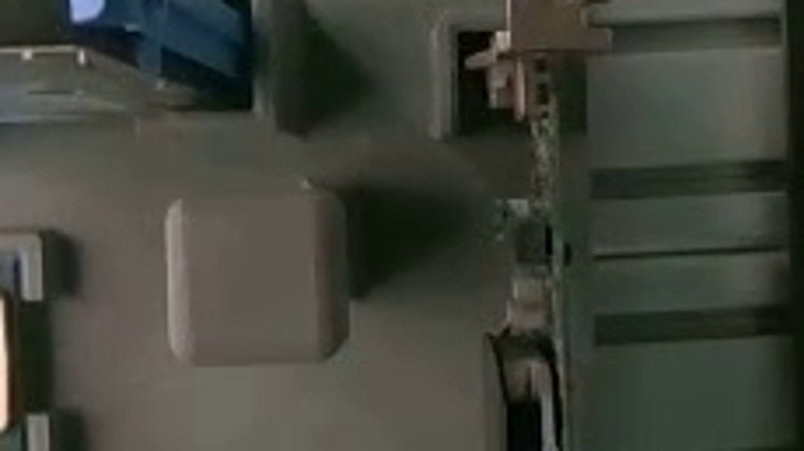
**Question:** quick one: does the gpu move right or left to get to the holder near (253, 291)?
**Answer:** left

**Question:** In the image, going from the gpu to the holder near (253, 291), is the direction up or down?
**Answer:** up

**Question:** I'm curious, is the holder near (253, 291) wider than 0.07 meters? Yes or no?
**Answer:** No

